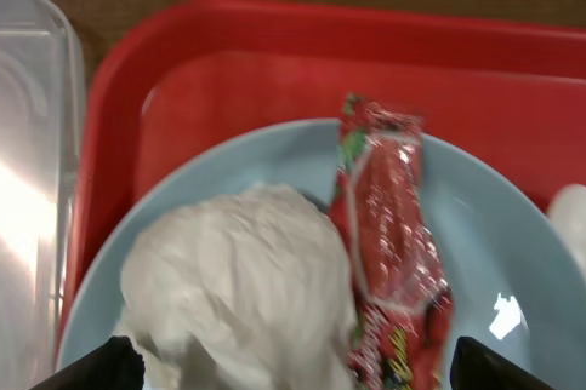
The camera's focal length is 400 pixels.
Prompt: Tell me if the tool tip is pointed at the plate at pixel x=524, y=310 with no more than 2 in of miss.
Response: no

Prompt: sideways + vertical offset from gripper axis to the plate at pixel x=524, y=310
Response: You'd move 8.8 cm to the right and 2.6 cm down.

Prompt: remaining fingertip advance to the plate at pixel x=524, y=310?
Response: Estimated 5.0 cm.

